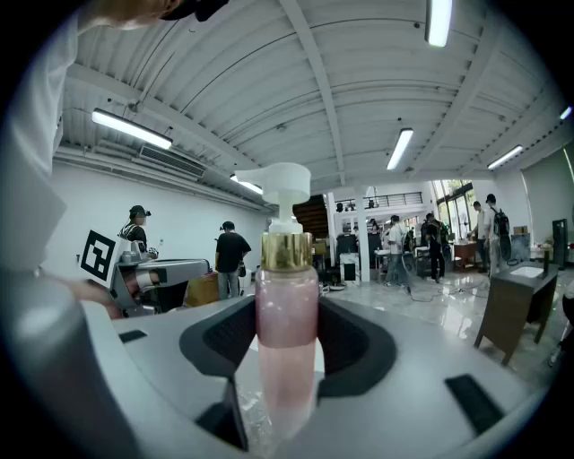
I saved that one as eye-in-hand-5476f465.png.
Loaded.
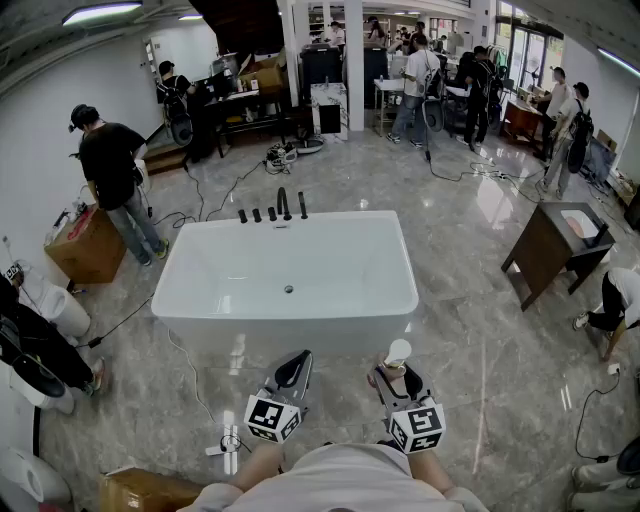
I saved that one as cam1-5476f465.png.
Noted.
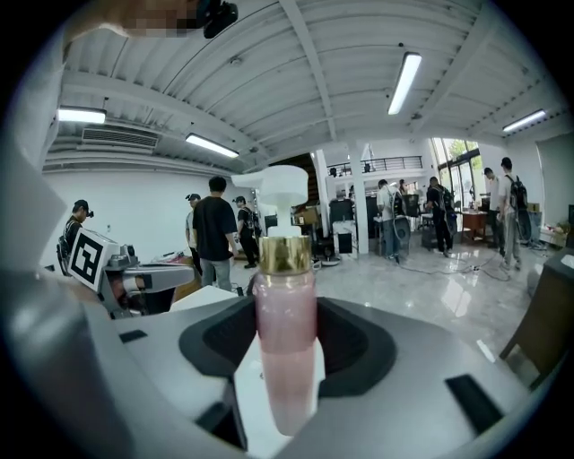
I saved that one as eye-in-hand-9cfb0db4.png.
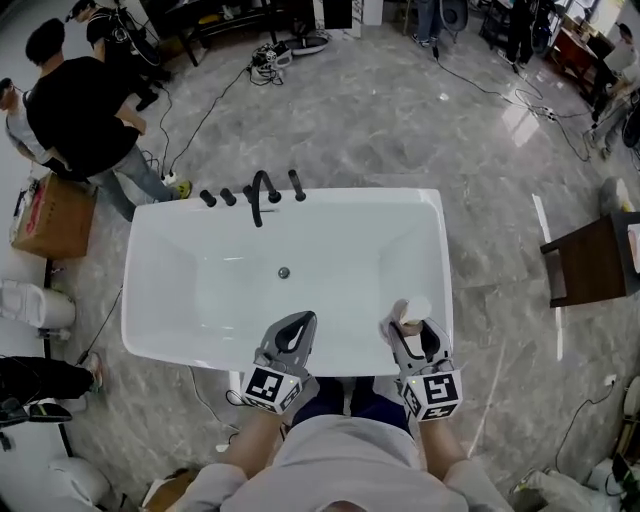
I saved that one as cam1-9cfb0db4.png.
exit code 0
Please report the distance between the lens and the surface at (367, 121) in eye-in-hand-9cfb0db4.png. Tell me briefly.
2.18 metres, roughly.
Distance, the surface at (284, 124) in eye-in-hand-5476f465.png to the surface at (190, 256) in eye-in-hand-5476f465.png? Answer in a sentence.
That's roughly 3.35 metres.
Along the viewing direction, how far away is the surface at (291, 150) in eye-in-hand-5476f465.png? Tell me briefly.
Approximately 2.34 metres.
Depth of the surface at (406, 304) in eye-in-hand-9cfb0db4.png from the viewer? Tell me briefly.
1.16 metres from the camera.
